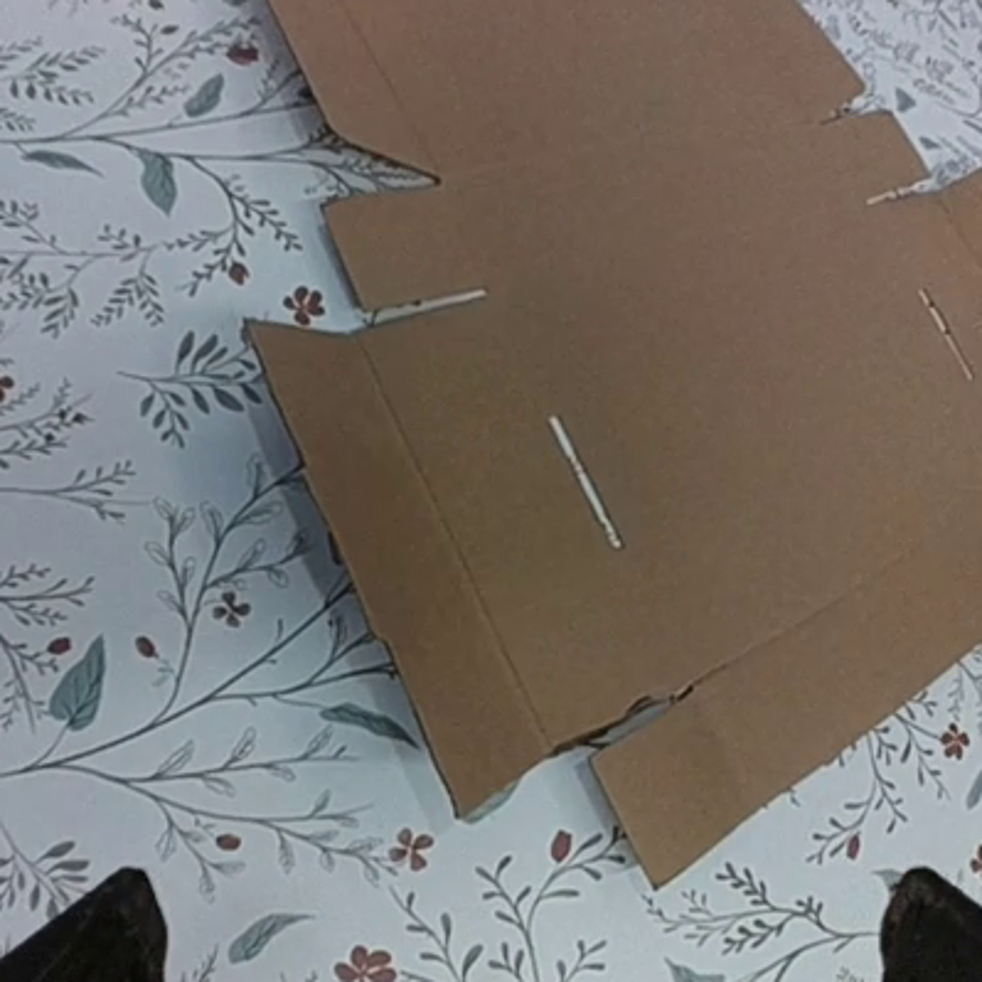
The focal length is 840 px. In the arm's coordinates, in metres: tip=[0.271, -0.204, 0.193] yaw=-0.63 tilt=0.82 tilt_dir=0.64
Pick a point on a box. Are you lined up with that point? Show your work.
Box: pixel (722, 427)
Spot straight below the gripper: (352, 835)
Error right in the picture: about 0.152 m
Error up in the picture: about 0.170 m
Picture right, in the arm's axes = (cos(yaw), sin(yaw)) = (cos(-0.63), sin(-0.63)) = (0.808, -0.589)
Picture up, in the arm's axes = (-sin(yaw), cos(yaw)) = (0.589, 0.808)
Move = error right * picture right + error up * picture up = 0.152 * (0.808, -0.589) + 0.170 * (0.589, 0.808) = (0.223, 0.048) m
New position = tip + move = (0.271, -0.204) + (0.223, 0.048) = (0.494, -0.156) m
Length of the move = sqrt(0.223^2 + 0.048^2) = 0.228 m
Lined up (within 0.02 m)? 0.228 >= 0.02, so no
